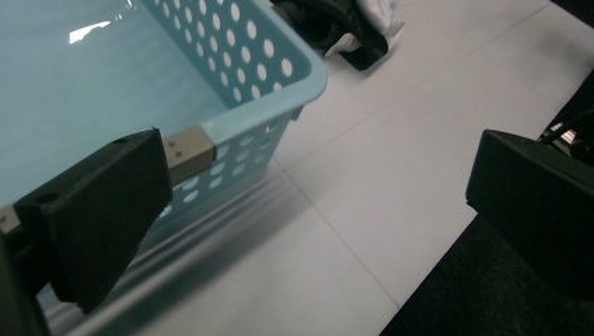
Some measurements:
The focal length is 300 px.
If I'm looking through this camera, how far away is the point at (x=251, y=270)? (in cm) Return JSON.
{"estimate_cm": 16.2}
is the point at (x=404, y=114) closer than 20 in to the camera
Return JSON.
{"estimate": true}
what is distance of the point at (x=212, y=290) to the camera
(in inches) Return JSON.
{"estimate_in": 6.0}
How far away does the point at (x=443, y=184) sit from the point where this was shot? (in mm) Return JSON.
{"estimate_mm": 226}
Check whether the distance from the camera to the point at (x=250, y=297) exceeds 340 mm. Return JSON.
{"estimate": false}
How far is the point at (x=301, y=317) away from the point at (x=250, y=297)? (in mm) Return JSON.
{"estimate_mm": 29}
